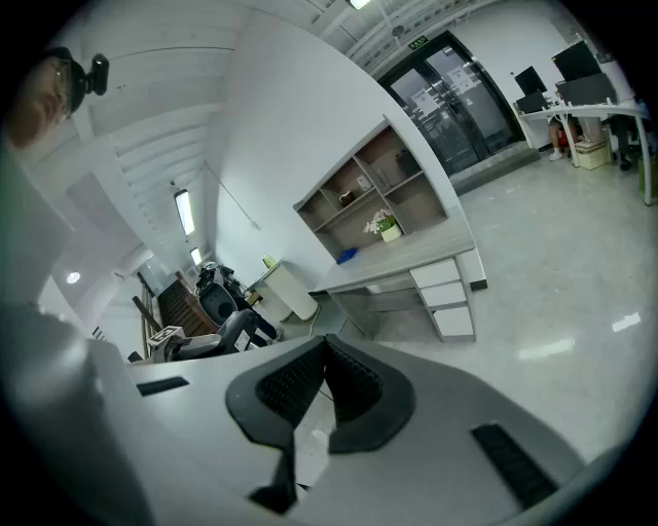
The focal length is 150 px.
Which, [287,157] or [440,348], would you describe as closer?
[440,348]

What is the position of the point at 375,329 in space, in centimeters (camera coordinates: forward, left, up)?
(133.0, -42.5, -62.7)

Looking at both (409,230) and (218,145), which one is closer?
(409,230)

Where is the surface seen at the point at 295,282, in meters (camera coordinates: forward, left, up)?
(1.879, 0.419, -0.257)

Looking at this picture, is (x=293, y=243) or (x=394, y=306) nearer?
(x=394, y=306)

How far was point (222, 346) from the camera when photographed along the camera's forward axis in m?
0.204

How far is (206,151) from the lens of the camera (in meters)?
1.604

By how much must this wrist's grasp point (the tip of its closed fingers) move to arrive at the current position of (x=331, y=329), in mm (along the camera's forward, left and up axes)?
(1302, -26, -597)

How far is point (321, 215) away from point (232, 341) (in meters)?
1.163

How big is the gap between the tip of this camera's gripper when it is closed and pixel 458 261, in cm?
67.5

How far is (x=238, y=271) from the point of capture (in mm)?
3711

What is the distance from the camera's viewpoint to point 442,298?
2.148ft

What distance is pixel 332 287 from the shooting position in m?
1.002

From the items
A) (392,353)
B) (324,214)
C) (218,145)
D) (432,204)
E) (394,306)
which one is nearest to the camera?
(392,353)

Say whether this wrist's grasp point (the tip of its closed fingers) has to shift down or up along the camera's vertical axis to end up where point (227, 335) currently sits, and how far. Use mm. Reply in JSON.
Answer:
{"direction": "down", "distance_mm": 80}

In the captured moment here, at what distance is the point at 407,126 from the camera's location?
614mm

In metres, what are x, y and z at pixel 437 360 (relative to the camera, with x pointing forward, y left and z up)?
(0.779, -0.693, -0.636)

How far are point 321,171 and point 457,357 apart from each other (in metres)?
1.570

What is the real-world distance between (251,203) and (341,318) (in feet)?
5.661

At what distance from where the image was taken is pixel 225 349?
207 millimetres

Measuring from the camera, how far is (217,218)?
2.571m

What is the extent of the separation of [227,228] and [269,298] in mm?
1609

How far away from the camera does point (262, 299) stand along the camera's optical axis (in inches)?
86.82

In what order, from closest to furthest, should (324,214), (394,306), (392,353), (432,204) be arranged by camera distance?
(392,353), (432,204), (394,306), (324,214)

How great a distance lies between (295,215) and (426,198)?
1.160 meters

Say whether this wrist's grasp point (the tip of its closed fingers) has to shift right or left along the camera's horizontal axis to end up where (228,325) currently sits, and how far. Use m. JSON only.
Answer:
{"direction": "left", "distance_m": 0.189}

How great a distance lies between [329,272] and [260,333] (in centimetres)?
135.7
